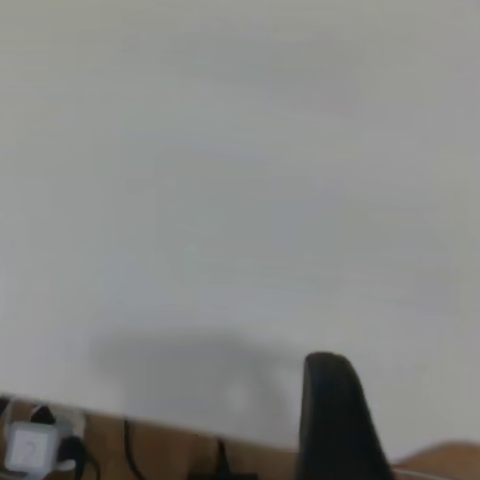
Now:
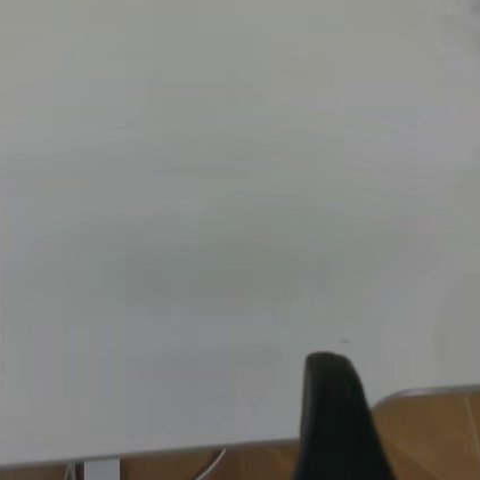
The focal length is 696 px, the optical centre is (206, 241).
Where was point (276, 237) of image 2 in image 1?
[373, 238]
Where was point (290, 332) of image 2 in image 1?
[360, 344]
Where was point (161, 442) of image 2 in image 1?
[206, 419]
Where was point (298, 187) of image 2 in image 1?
[412, 186]
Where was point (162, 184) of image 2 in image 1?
[268, 146]
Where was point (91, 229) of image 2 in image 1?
[184, 179]
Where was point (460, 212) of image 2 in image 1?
out of view
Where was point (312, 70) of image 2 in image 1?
[470, 46]
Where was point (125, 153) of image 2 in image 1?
[237, 99]
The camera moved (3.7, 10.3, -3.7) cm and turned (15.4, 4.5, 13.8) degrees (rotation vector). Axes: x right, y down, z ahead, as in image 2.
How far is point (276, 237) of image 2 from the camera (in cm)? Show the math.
Match in image 1: (373, 238)
Lens distortion: small
Without the rotation = (373, 238) rotated by (-15.4, -4.5, -13.8) degrees = (337, 392)
Disparity in y = 392 - 237 = 155 px
Pixels from centre = 392 - 241 = 151 px
Depth = (focal length * move down - pixels from centre * move ahead) / disparity = (696 * 10.3 - 151 * (-3.7)) / 155 = (7168.8 - (-558.7)) / 155 = 7727.5 / 155 = 49.9 cm
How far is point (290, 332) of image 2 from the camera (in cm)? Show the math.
Match in image 1: (360, 344)
Lens distortion: small
Without the rotation = (360, 344) rotated by (-15.4, -4.5, -13.8) degrees = (357, 506)
Disparity in y = 506 - 332 = 174 px
Pixels from centre = 506 - 241 = 265 px
Depth = (focal length * move down - pixels from centre * move ahead) / disparity = (696 * 10.3 - 265 * (-3.7)) / 174 = (7168.8 - (-980.5)) / 174 = 8149.3 / 174 = 46.8 cm
